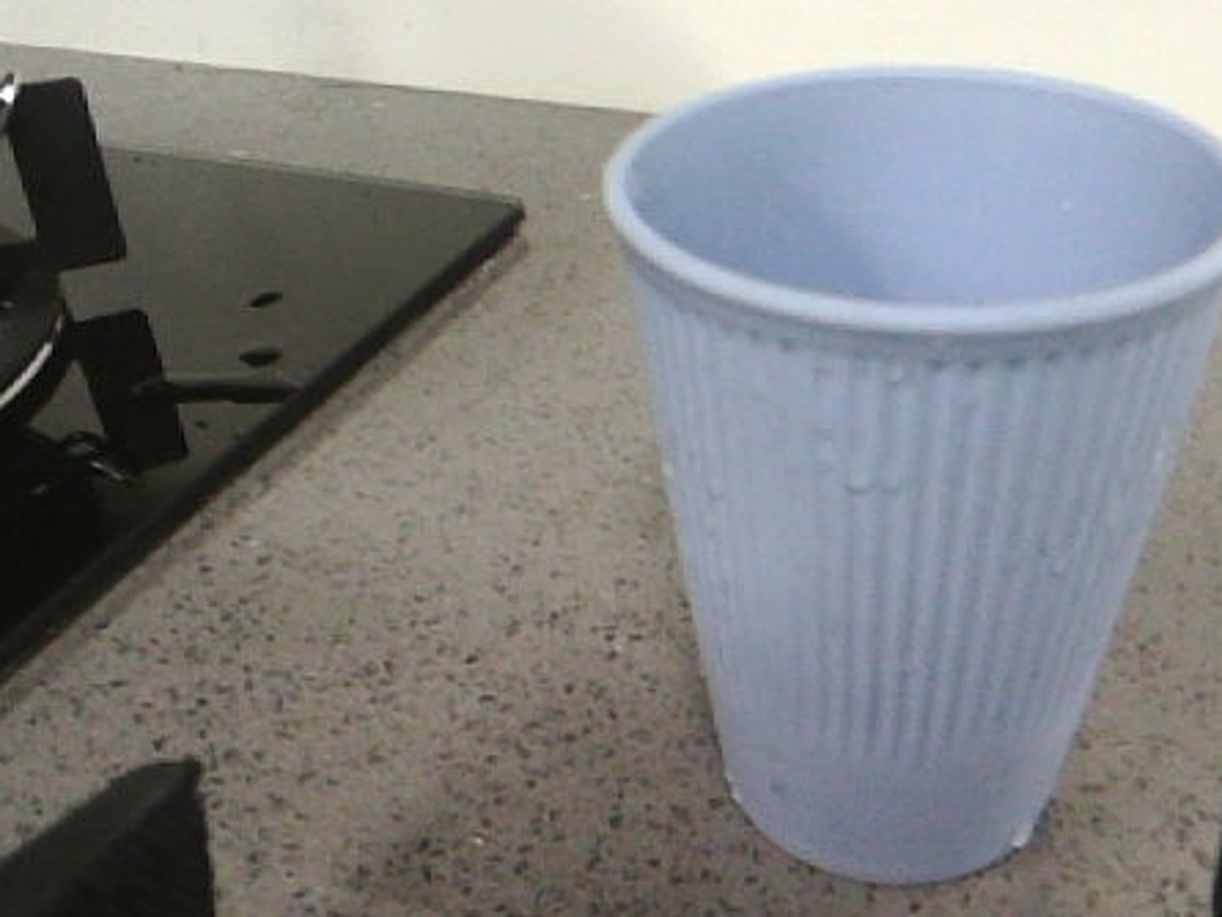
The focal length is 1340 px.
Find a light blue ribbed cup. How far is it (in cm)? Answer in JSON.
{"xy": [932, 492], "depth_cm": 15.5}
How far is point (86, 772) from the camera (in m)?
0.235
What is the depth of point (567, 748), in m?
0.238
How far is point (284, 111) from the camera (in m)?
0.515
